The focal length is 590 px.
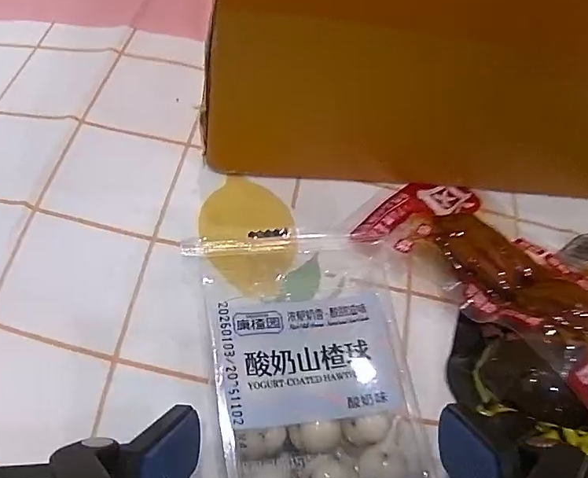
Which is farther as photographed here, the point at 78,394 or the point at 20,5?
the point at 20,5

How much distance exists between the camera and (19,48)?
10.23 inches

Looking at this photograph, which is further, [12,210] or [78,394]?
[12,210]

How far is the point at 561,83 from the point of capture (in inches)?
7.56

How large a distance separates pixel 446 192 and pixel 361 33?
0.090 meters

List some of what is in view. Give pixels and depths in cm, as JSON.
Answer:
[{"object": "open orange box", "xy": [473, 82], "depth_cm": 19.3}]

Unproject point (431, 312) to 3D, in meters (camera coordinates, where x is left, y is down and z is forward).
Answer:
(-0.050, 0.026, 0.208)

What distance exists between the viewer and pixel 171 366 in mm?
183

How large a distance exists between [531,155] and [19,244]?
0.666 feet

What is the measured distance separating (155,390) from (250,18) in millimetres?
118

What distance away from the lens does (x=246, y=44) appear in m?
0.177

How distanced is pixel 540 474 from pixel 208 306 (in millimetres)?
117

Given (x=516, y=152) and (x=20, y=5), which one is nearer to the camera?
(x=516, y=152)

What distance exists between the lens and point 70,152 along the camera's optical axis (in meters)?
0.226

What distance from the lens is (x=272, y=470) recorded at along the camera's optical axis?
0.154 metres

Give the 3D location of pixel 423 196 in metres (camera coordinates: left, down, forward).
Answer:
(-0.052, -0.018, 0.235)

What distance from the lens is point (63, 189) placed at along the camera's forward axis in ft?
0.705

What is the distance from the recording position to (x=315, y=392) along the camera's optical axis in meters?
0.167
